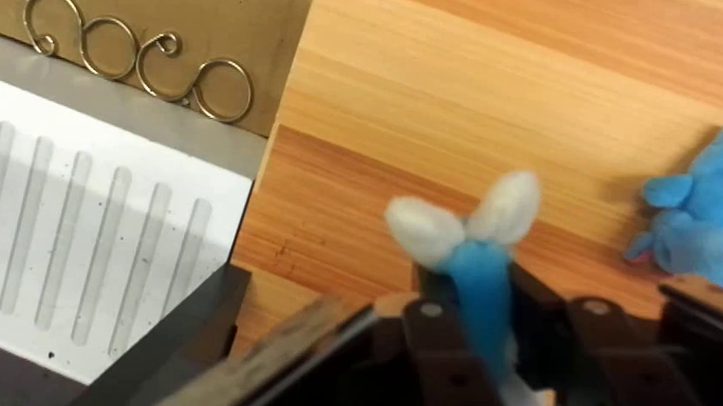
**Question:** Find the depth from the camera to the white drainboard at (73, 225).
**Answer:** Approx. 0.273 meters

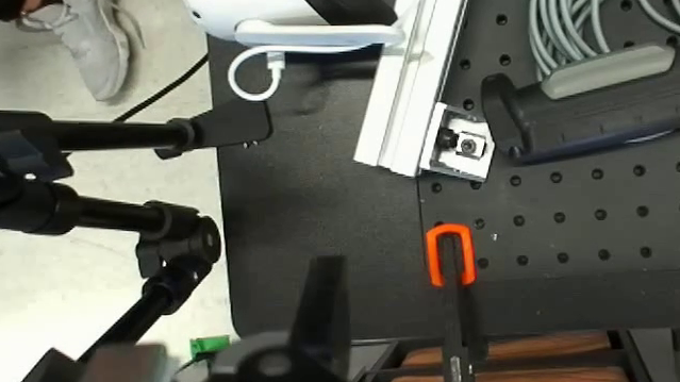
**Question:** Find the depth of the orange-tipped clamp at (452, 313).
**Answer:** Approx. 0.495 meters

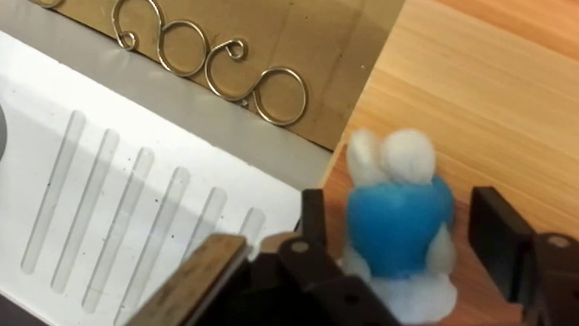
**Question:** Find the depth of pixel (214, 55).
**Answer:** Approx. 0.313 meters

